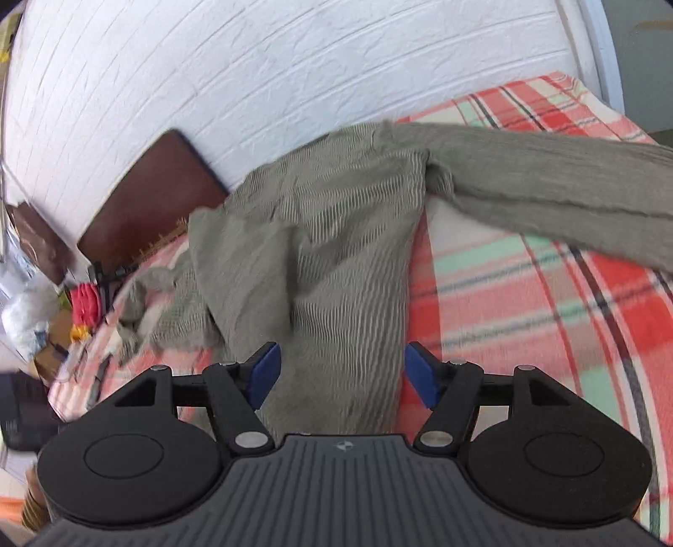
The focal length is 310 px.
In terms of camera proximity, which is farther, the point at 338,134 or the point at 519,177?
the point at 338,134

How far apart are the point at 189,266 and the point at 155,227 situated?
1.347 ft

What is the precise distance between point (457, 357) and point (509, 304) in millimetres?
48

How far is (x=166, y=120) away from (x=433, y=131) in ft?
1.897

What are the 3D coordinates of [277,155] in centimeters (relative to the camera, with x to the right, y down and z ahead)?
(-13.7, -24.2, 61.2)

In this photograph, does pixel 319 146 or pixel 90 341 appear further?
pixel 90 341

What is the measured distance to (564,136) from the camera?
0.231 m

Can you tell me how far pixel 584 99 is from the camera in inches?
9.80

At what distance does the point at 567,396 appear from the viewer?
0.214ft

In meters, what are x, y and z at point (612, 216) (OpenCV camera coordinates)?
(0.190, -0.040, 0.161)

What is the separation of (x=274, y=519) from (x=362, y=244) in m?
0.265

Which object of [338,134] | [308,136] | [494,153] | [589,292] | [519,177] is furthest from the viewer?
[308,136]

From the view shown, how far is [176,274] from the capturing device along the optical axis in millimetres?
517

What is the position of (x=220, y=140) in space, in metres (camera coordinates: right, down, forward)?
(-0.263, -0.281, 0.599)

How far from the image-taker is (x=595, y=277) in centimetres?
15.0

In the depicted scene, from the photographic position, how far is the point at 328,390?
8.05 inches

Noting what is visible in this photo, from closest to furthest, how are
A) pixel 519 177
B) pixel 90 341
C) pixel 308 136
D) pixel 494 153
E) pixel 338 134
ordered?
pixel 519 177, pixel 494 153, pixel 338 134, pixel 308 136, pixel 90 341

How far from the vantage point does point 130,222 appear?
799 mm

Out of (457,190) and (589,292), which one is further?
(457,190)

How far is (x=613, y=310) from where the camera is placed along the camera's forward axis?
0.427ft

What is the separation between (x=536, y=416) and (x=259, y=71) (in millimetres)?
616

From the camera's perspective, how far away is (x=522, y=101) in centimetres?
31.6

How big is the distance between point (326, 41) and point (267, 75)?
0.419 feet
